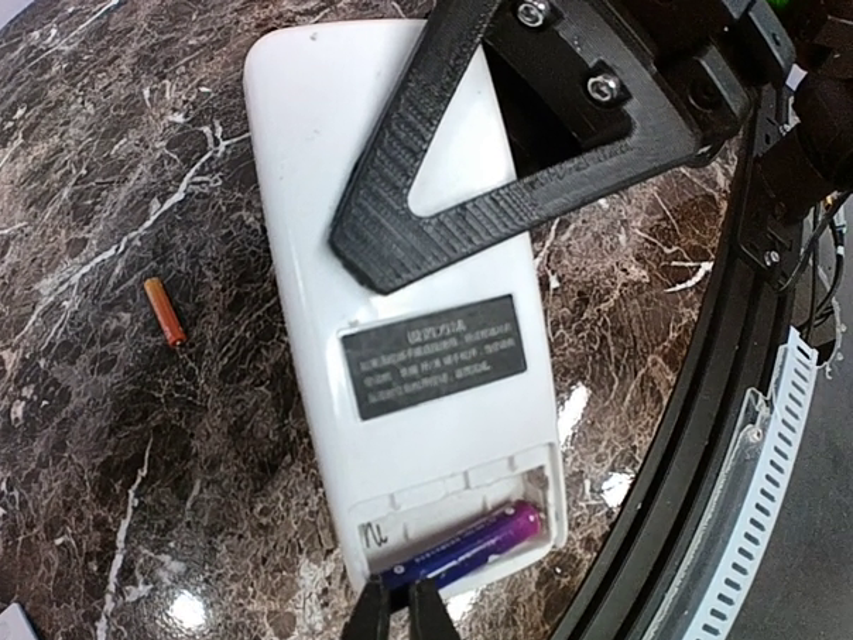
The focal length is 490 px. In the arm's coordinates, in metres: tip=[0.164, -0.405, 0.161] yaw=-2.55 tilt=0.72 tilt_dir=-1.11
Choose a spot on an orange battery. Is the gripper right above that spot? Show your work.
Orange battery: at (177, 338)
Where the gripper would land: (368, 531)
Offset right in the picture ≈ -0.104 m
Offset up in the picture ≈ 0.099 m
Picture right, in the arm's axes = (cos(yaw), sin(yaw)) = (cos(-2.55), sin(-2.55)) = (-0.830, -0.558)
Picture up, in the arm's axes = (-sin(yaw), cos(yaw)) = (0.558, -0.830)
Move = offset right × picture right + offset up × picture up = -0.104 × (-0.830, -0.558) + 0.099 × (0.558, -0.830) = (0.142, -0.024) m
Target = tip + move = (0.164, -0.405) + (0.142, -0.024) = (0.306, -0.429) m
Distance to move = √(0.142² + (-0.024)²) = 0.144 m
Lined up (within 0.02 m)? 0.144 ≥ 0.02, so no
